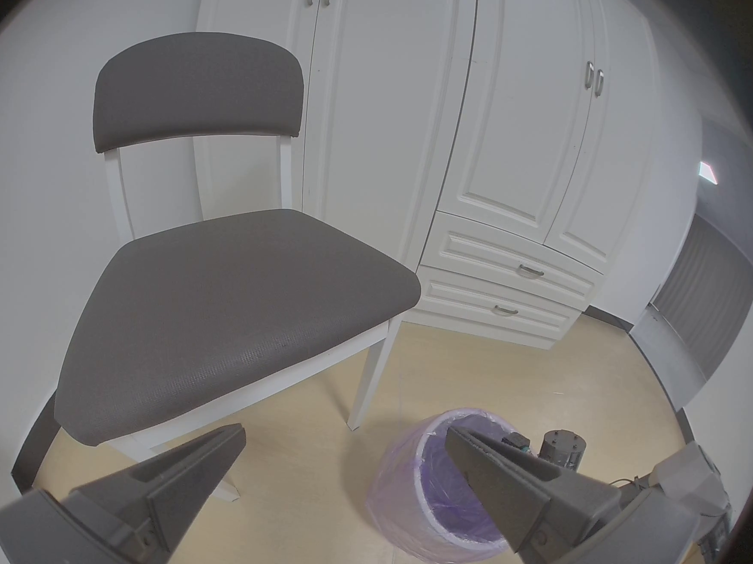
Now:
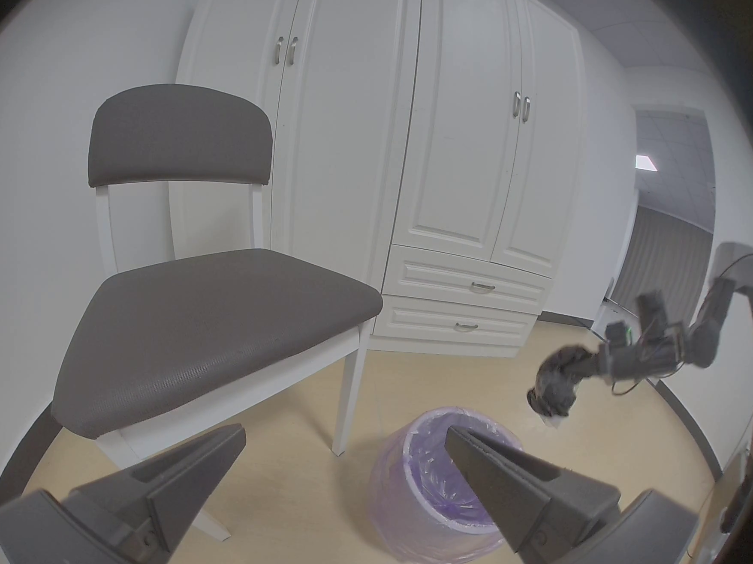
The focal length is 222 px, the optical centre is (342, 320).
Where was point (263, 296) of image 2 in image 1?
[280, 278]
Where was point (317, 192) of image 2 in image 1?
[356, 146]
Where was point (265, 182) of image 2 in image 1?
[295, 134]
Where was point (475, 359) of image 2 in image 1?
[508, 345]
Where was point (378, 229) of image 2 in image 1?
[423, 192]
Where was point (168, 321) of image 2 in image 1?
[170, 309]
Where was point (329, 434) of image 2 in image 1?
[346, 407]
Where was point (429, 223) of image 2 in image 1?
[481, 191]
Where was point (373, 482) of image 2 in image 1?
[381, 470]
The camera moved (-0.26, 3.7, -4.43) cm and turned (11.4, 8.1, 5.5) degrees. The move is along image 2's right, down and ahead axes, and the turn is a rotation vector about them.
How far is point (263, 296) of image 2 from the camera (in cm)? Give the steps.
In image 1: (280, 278)
Lens distortion: small
With the camera's turn undone = (280, 278) rotated by (-11.4, -8.1, -5.5) degrees = (244, 330)
Parallax in y = 330 - 296 = 34 px
Pixels from centre = 330 - 320 = 10 px
Depth = (focal length * move down - pixels from centre * move ahead) / parallax = (222 * 3.7 - 10 * (-4.43)) / 34 = (821.4 - (-44.3)) / 34 = 865.7 / 34 = 25.5 cm
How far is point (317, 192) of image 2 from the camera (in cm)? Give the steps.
In image 1: (356, 146)
Lens distortion: too large to triangulate
Depth by eye ≈ 63.1 cm
